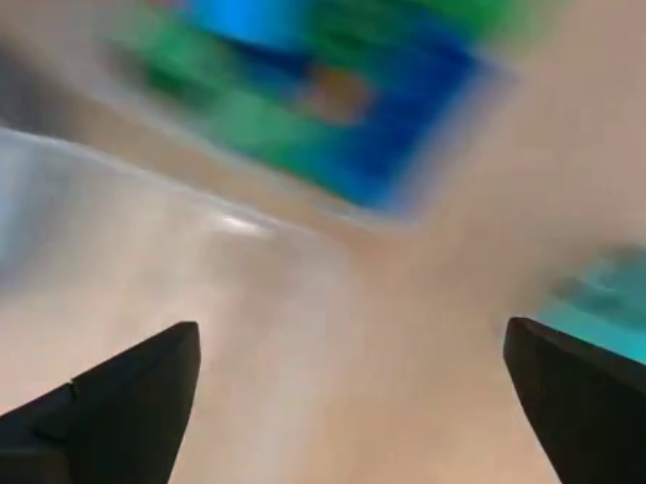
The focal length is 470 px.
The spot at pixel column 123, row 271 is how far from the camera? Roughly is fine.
~239 mm
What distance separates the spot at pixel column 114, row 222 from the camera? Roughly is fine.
~236 mm
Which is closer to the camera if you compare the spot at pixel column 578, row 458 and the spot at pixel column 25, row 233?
the spot at pixel column 578, row 458
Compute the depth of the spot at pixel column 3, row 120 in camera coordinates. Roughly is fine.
~228 mm
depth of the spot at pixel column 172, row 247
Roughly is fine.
~239 mm
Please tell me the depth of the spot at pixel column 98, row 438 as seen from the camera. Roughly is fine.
~63 mm
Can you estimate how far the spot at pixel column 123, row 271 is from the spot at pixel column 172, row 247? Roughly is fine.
~29 mm
